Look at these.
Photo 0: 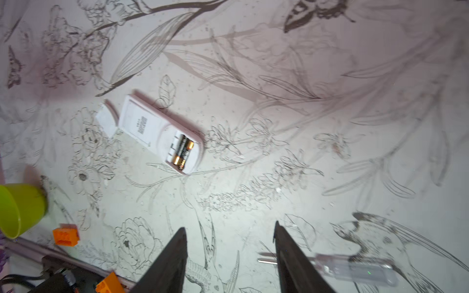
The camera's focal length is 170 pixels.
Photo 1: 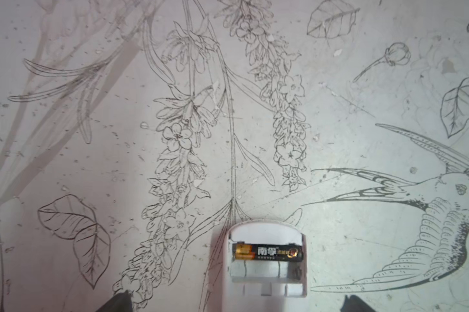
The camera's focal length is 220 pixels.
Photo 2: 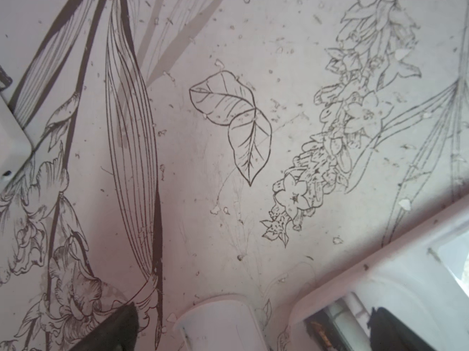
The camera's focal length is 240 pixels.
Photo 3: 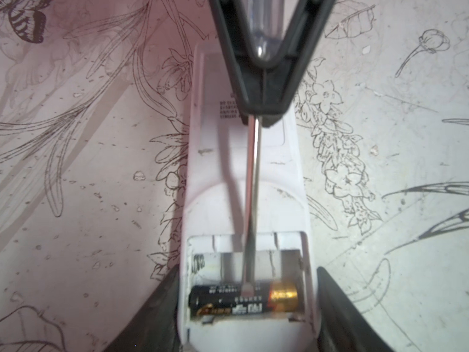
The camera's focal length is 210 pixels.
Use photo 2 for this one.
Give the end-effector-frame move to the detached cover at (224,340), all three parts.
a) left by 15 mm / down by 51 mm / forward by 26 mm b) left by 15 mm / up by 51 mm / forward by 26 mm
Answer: a)
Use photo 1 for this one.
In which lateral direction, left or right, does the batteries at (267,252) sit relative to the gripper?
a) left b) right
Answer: b)
